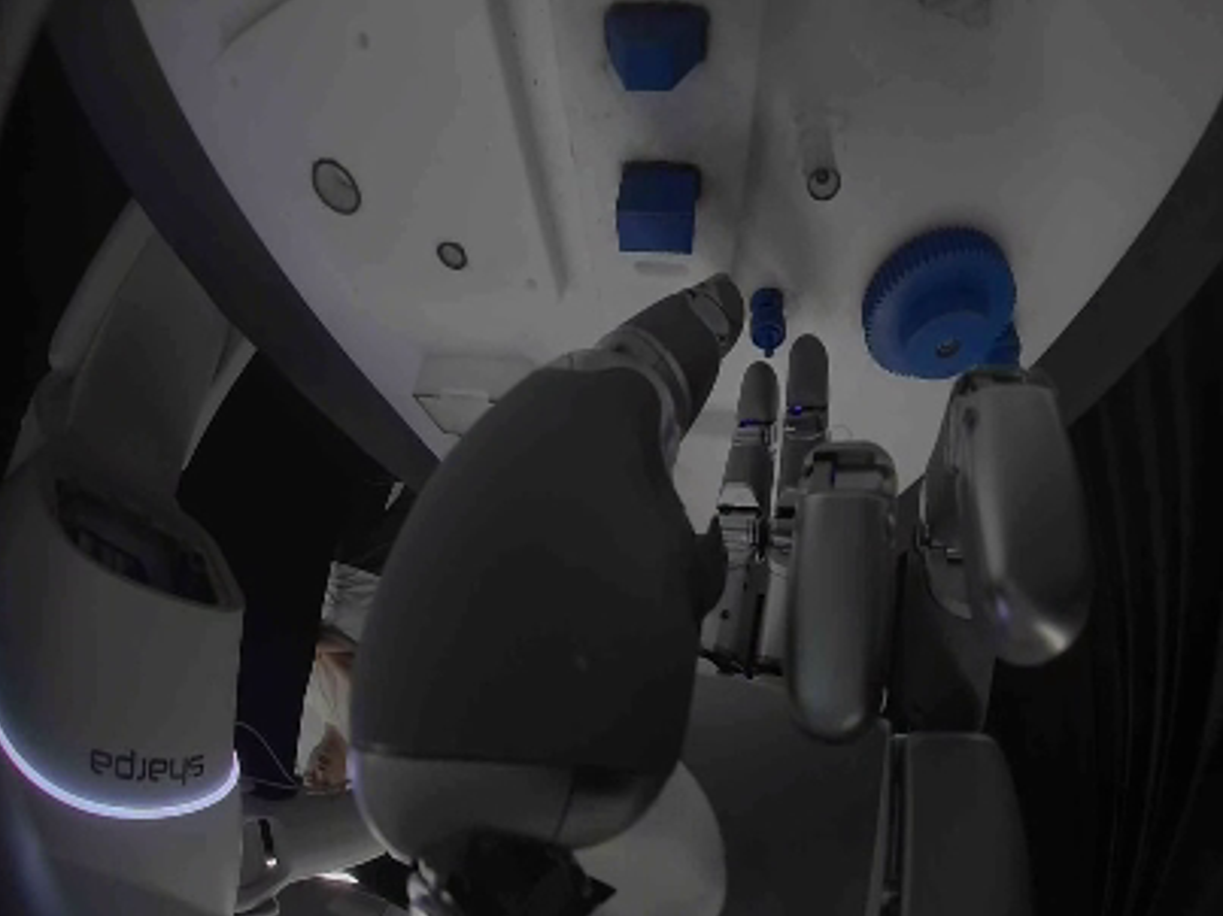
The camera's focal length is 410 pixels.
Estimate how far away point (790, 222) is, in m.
0.13
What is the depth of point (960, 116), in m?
0.09
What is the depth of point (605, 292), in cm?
15.2
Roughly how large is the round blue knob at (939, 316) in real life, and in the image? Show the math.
True size ≈ 5.0 cm
Opposite edges: (939, 229), (939, 377)
Apparent size = 377 − 229 = 148 px
